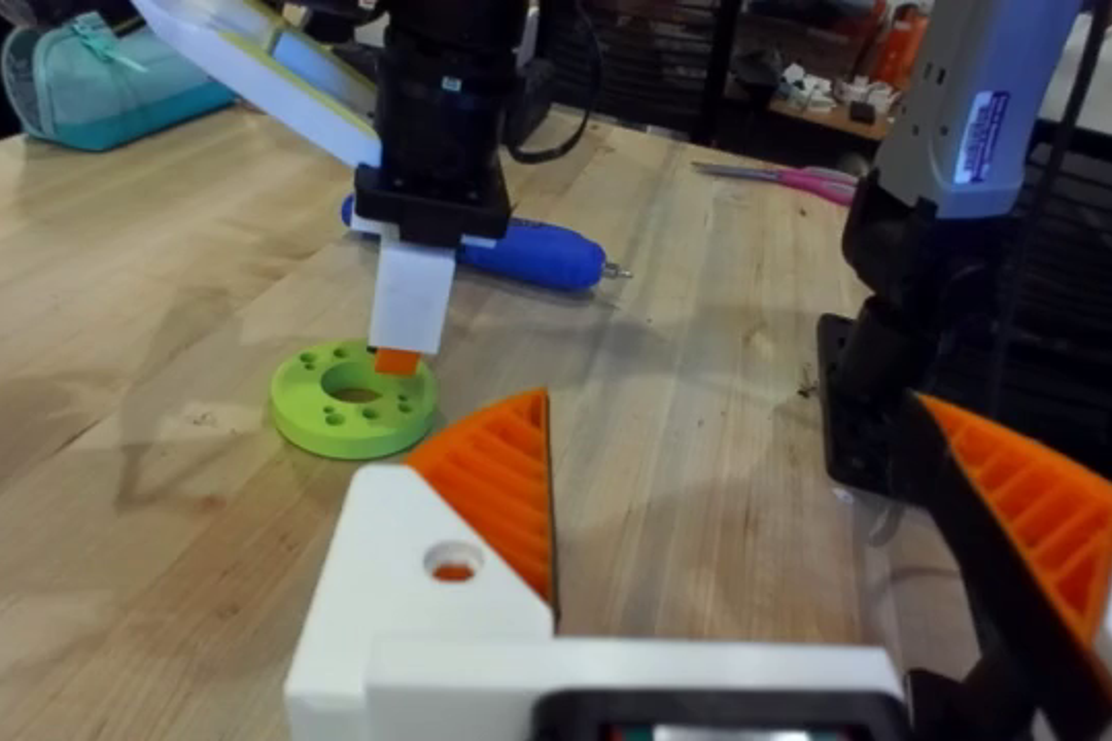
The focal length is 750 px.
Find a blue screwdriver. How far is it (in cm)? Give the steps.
Position in the image: (544, 256)
Endpoints: (540, 284), (554, 226)
Size in pixels = sqrt((554 - 540)^2 + (284 - 226)^2) = 60 px
True size: about 4.4 cm
Distance = focal length * true size / size in pixels = 750 * 4.4 / 60 = 55.0 cm
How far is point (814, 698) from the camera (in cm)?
8.3
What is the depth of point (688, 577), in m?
0.363
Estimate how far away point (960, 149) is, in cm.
36.5
